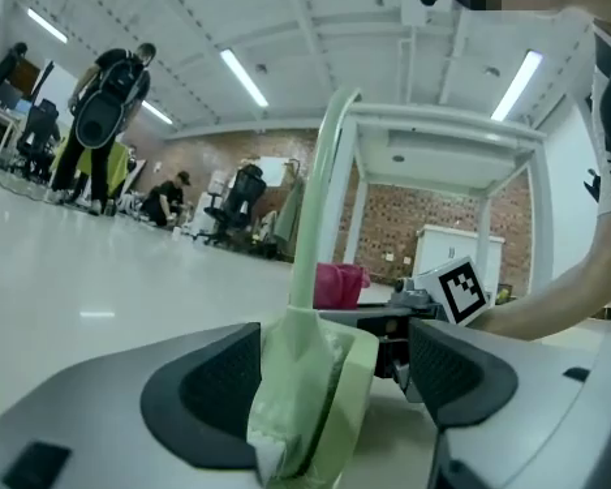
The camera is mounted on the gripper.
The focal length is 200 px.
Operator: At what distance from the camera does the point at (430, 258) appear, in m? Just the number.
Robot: 2.01
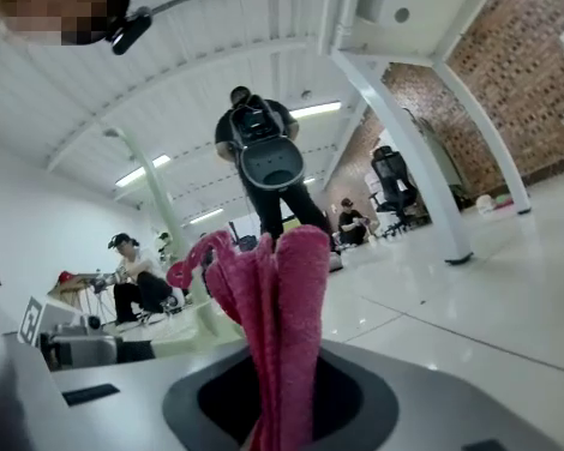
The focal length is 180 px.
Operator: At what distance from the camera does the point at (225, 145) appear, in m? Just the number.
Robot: 1.29
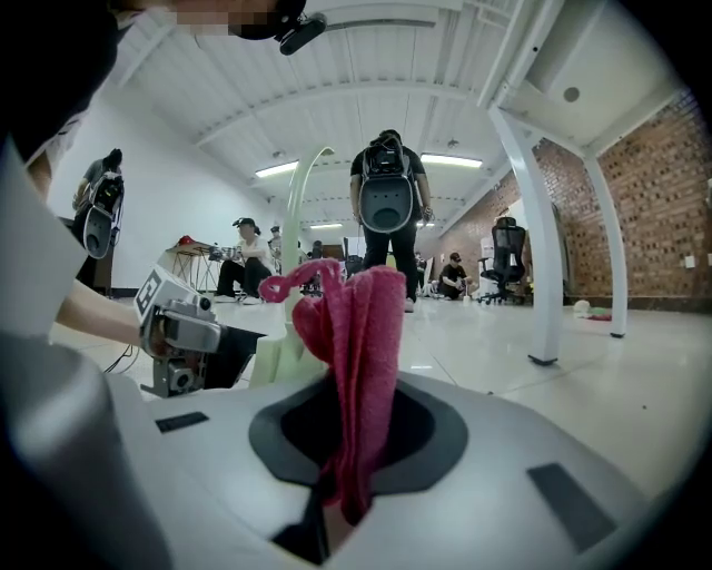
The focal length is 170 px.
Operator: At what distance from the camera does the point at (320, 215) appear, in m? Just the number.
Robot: 5.82
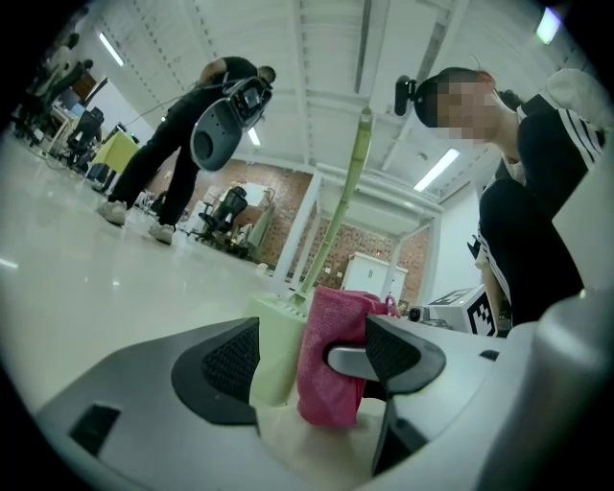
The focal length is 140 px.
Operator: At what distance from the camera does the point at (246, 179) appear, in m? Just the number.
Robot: 3.38
